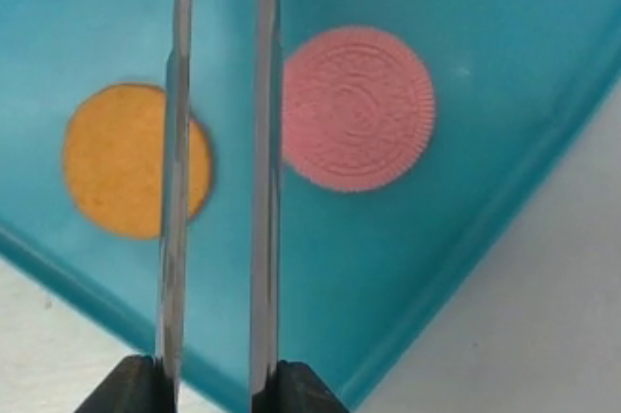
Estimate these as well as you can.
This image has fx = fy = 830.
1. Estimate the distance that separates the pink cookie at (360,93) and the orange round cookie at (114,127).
69 mm
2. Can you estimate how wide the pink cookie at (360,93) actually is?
41 mm
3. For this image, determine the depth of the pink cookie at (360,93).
225 mm
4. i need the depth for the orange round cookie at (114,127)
229 mm
